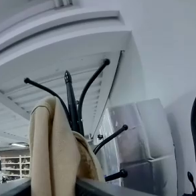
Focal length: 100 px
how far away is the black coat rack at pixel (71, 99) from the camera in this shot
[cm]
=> Approx. 35.8 centimetres
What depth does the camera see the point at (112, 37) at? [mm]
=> Approx. 1010 millimetres
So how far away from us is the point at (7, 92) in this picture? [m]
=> Approx. 1.319 metres
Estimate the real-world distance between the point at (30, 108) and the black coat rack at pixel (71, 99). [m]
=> Approx. 2.187 metres
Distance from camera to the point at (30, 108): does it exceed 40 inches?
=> Yes
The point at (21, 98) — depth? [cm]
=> Approx. 160.3 centimetres
